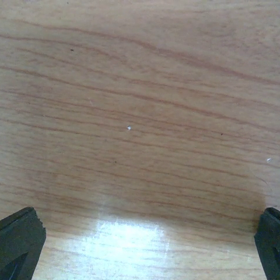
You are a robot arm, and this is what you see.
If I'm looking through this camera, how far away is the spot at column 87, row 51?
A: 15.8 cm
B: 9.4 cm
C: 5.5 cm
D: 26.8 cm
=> B
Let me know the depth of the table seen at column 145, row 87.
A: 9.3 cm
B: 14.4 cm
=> A
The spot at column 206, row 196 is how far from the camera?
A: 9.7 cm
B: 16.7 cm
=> A
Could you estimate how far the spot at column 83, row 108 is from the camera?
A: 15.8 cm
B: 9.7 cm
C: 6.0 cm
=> B
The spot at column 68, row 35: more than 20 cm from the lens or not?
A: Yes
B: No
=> B
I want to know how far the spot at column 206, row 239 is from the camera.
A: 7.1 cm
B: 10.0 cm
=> B
